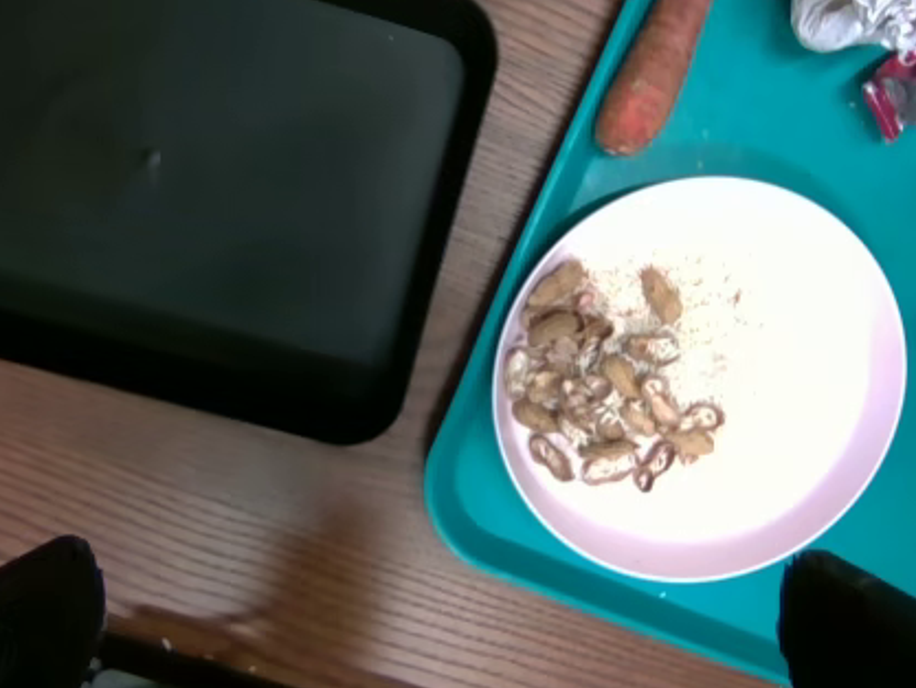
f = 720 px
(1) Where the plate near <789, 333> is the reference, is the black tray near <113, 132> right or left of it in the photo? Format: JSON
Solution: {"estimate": "left"}
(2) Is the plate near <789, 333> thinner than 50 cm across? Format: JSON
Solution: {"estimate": true}
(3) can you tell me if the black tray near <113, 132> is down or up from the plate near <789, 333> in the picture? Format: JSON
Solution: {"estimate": "up"}
